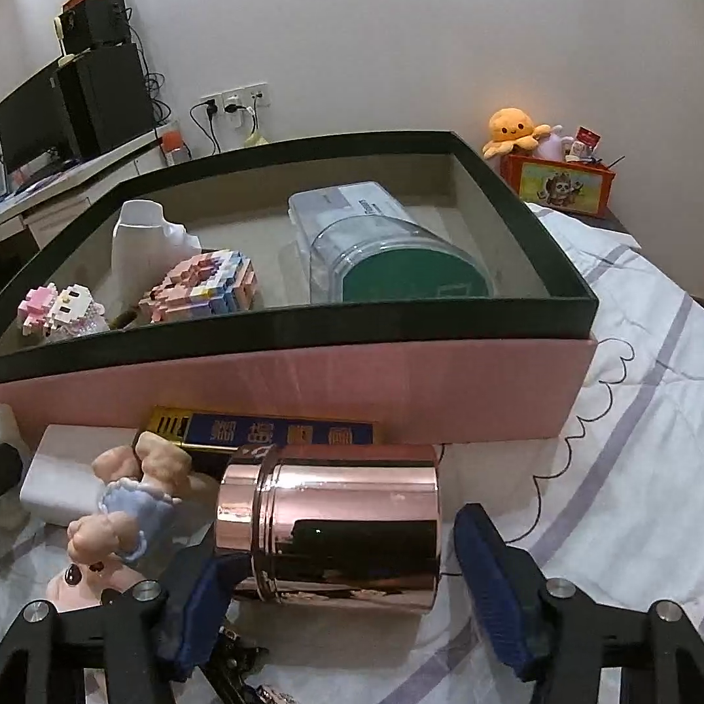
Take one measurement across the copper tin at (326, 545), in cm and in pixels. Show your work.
Actual size ≈ 4.1 cm
Edge pixels: (325, 606), (330, 445)
Apparent size = √((330 − 325)² + (606 − 445)²) = 161 px
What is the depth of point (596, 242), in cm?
22.3
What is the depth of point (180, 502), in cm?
10.8
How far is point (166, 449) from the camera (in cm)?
10.5
